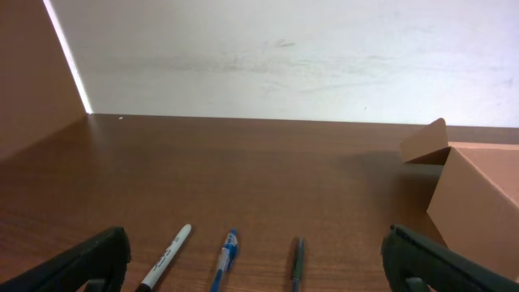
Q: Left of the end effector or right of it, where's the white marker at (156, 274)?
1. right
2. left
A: 2. left
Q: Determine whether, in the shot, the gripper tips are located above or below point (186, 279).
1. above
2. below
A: 1. above
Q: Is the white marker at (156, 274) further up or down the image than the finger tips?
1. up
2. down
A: 2. down
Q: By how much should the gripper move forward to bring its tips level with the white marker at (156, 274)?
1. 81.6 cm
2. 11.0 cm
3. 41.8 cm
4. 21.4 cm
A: 2. 11.0 cm
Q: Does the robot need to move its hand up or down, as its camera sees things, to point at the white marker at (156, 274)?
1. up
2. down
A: 2. down
